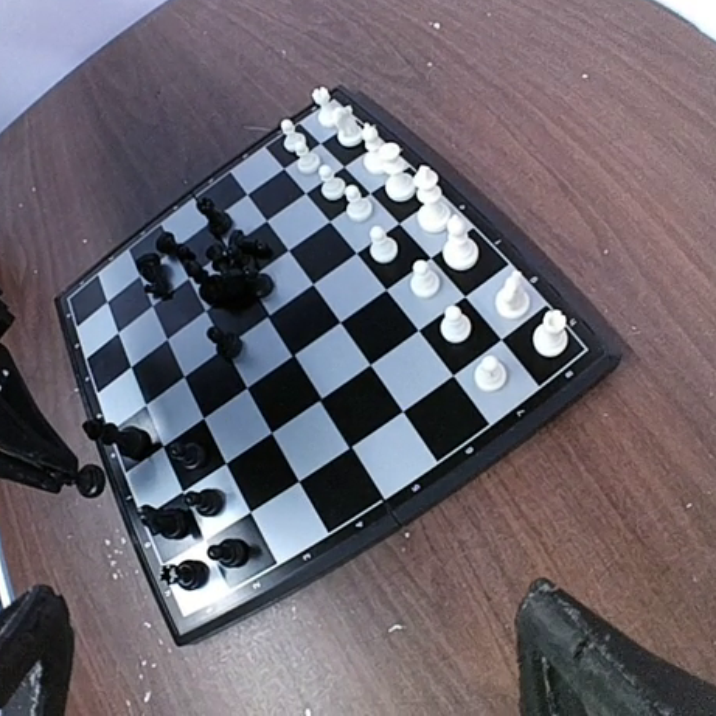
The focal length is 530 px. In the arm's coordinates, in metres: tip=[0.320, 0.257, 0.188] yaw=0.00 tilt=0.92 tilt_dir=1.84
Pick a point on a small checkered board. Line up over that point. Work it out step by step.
Small checkered board: pixel (348, 420)
Where the gripper would land: (410, 593)
Offset right in the image ≈ -0.024 m
Offset up in the image ≈ 0.091 m
Image right, in the arm's axes = (cos(yaw), sin(yaw)) = (cos(0.00), sin(0.00)) = (1.000, 0.000)
Image up, in the arm's axes = (-sin(yaw), cos(yaw)) = (0.000, 1.000)
Move = offset right * image right + offset up * image up = -0.024 * (1.000, 0.000) + 0.091 * (0.000, 1.000) = (-0.024, 0.091) m
Target = tip + move = (0.320, 0.257) + (-0.024, 0.091) = (0.296, 0.348) m
Length of the move = sqrt((-0.024)^2 + 0.091^2) = 0.094 m
Lined up already (within 0.02 m)? 0.094 >= 0.02, so no
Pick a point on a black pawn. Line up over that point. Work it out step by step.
Black pawn: pixel (232, 553)
Where the gripper would land: (410, 593)
Offset right in the image ≈ -0.088 m
Offset up in the image ≈ 0.024 m
Image right, in the arm's axes = (cos(yaw), sin(yaw)) = (cos(0.00), sin(0.00)) = (1.000, 0.000)
Image up, in the arm's axes = (-sin(yaw), cos(yaw)) = (0.000, 1.000)
Move = offset right * image right + offset up * image up = -0.088 * (1.000, 0.000) + 0.024 * (0.000, 1.000) = (-0.088, 0.024) m
Target = tip + move = (0.320, 0.257) + (-0.088, 0.024) = (0.232, 0.281) m
Length of the move = sqrt((-0.088)^2 + 0.024^2) = 0.091 m
Lined up already (within 0.02 m)? 0.091 >= 0.02, so no
